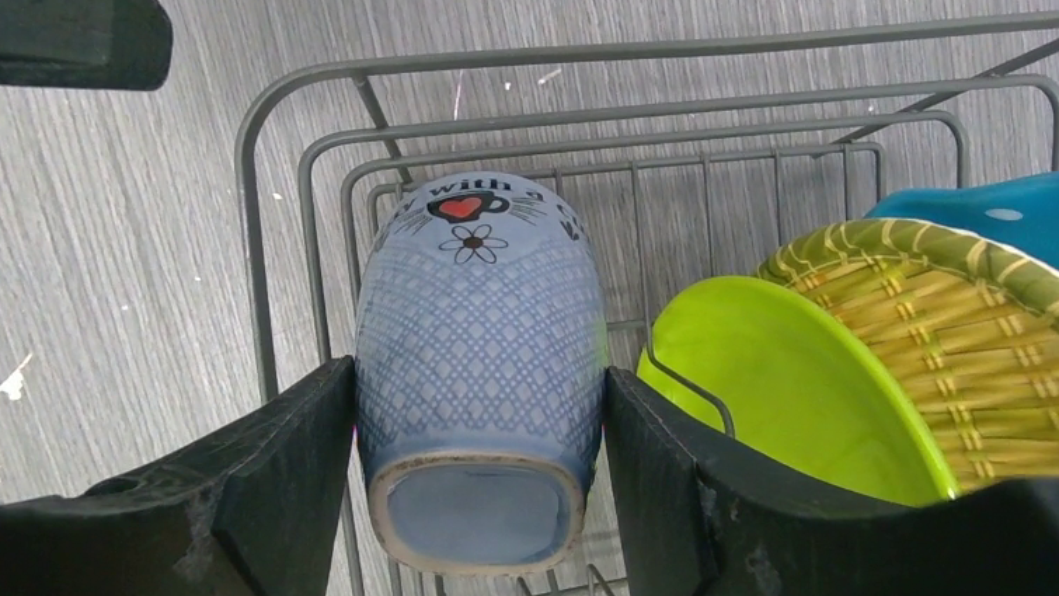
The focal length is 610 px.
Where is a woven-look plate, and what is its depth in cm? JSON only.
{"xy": [955, 306], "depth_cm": 15.2}
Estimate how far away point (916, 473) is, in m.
0.132
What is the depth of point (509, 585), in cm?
27.0
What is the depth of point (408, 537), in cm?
12.1
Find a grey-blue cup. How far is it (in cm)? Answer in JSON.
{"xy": [480, 340], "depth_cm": 12.2}
